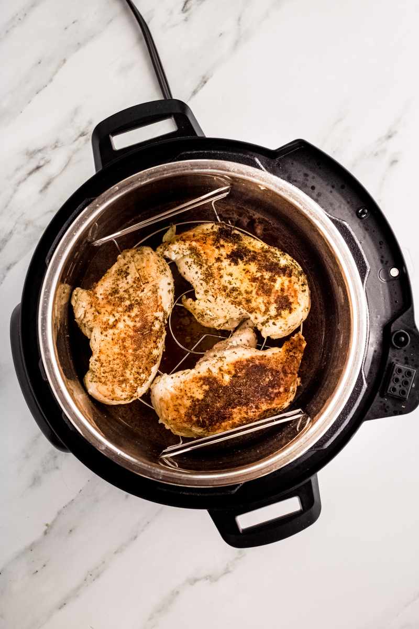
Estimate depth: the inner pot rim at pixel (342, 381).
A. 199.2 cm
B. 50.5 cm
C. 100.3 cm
B. 50.5 cm
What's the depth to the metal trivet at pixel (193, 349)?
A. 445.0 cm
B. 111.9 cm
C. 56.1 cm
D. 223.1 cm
C. 56.1 cm
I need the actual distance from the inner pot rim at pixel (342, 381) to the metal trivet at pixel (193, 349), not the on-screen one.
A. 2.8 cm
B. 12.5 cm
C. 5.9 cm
B. 12.5 cm
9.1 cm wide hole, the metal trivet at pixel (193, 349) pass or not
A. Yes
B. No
B. No
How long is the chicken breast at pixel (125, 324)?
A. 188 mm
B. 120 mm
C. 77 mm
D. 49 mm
B. 120 mm
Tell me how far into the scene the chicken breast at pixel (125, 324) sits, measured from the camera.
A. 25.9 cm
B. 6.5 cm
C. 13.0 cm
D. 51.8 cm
D. 51.8 cm
